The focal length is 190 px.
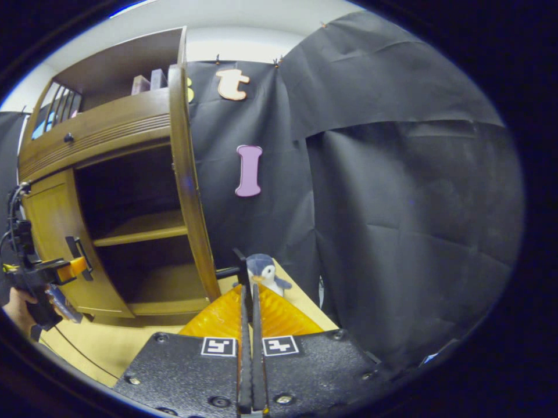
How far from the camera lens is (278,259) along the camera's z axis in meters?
1.189

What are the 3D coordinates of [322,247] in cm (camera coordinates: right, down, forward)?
(24.8, 24.2, 101.3)

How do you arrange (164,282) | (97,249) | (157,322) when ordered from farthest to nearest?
(164,282) → (157,322) → (97,249)

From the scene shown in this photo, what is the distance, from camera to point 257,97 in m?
0.913

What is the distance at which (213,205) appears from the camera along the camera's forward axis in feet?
3.177

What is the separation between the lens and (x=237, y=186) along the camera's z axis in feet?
3.228

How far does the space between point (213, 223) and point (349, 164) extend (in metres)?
0.774

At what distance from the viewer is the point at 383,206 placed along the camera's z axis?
0.543 meters

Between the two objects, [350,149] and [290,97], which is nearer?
[350,149]

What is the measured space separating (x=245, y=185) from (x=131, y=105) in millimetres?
766

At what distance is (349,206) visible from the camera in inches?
27.30

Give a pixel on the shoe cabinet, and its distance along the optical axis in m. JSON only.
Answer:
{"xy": [105, 139], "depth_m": 0.234}

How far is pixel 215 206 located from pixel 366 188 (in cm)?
75.2

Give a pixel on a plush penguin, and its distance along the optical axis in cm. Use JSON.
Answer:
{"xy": [263, 273], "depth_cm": 49.7}

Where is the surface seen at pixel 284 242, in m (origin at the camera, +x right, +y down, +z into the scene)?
(0.038, 0.238, 1.161)

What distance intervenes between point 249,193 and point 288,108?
0.624 m

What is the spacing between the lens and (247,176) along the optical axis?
3.230 ft

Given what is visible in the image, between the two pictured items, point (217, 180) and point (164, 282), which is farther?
point (217, 180)

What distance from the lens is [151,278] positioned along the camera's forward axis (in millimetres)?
554
